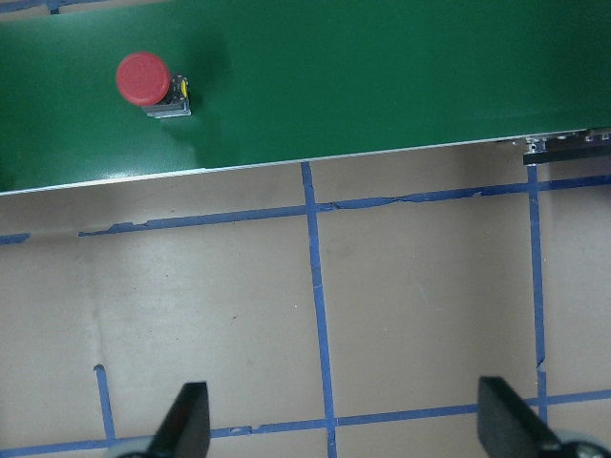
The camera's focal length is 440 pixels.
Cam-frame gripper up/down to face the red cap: Up
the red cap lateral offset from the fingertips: 13.7 cm left
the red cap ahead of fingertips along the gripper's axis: 19.3 cm
